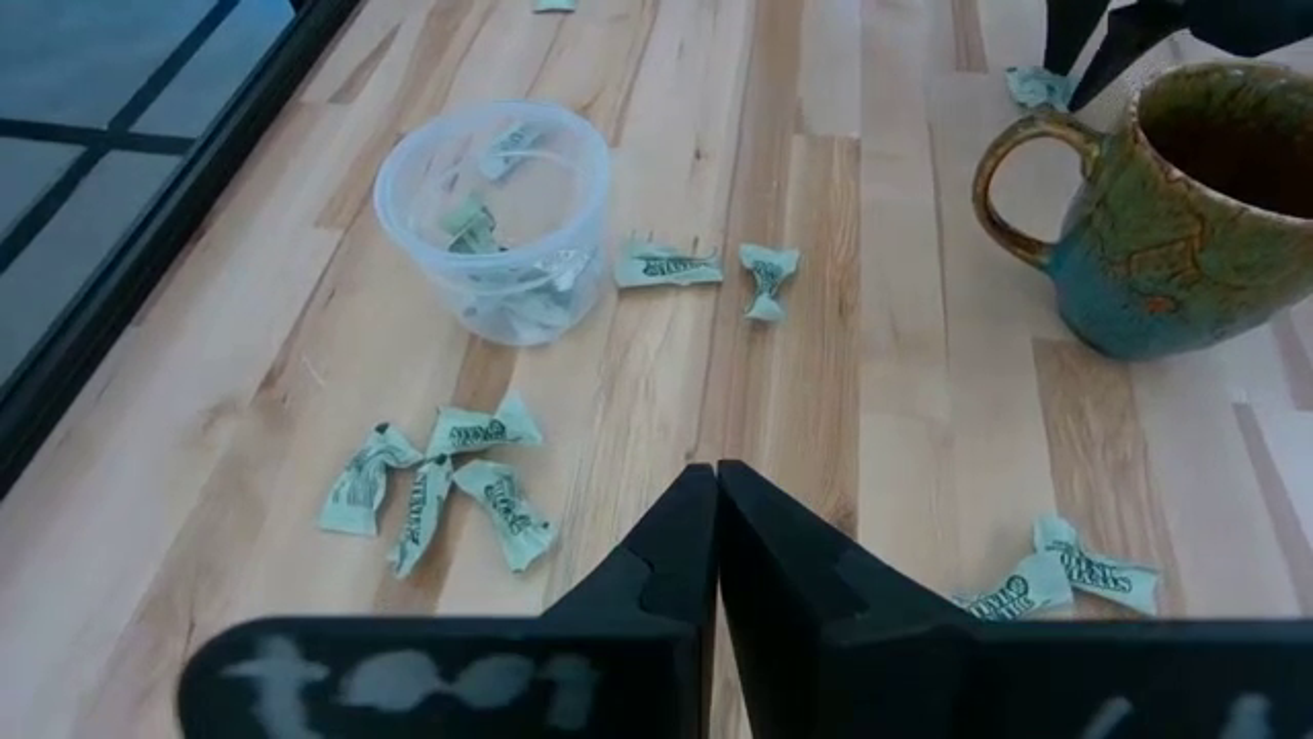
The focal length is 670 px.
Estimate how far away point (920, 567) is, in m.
0.28
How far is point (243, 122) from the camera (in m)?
0.43
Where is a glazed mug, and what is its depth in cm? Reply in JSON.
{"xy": [1178, 259], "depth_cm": 26.1}
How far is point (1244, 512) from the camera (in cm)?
29.0
